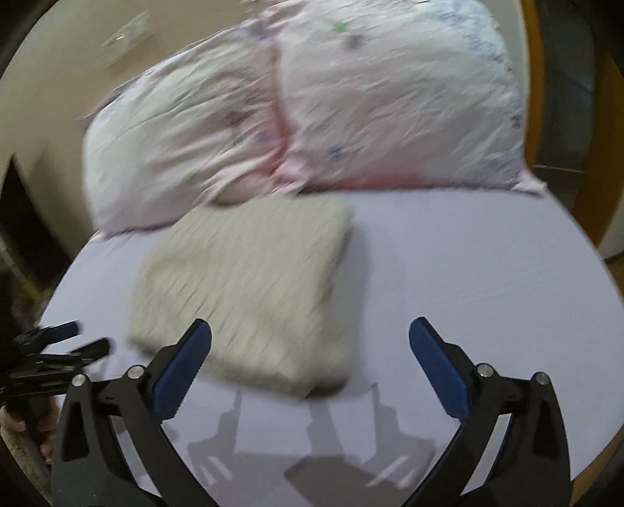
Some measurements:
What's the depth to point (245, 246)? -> 23.0 centimeters
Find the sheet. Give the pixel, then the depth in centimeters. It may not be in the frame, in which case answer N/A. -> (467, 281), 21.6 centimeters
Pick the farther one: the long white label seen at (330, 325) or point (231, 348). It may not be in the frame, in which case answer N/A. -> N/A
